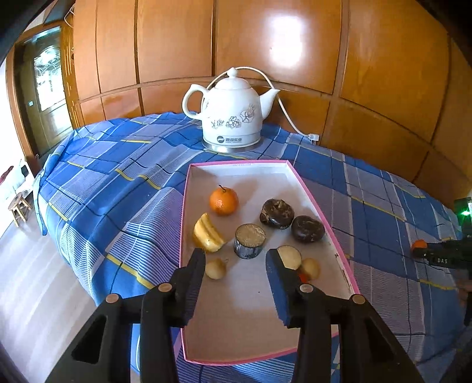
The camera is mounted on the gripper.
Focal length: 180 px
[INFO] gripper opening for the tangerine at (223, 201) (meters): 0.040
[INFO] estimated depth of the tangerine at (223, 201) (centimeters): 24.4
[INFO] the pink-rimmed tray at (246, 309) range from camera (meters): 0.167
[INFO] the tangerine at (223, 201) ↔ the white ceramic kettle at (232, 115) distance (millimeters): 211
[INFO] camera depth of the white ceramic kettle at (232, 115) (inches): 13.7
